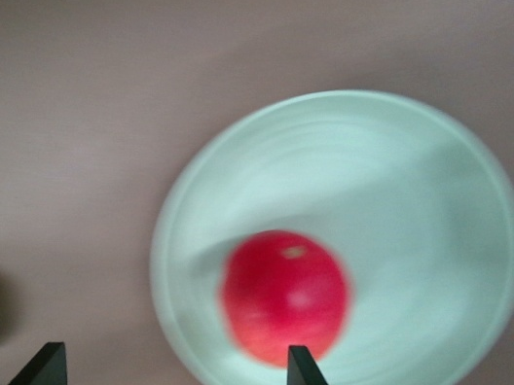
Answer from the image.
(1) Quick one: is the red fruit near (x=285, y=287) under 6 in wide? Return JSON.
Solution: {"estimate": true}
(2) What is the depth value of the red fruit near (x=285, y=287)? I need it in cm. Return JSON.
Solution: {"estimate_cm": 21.6}
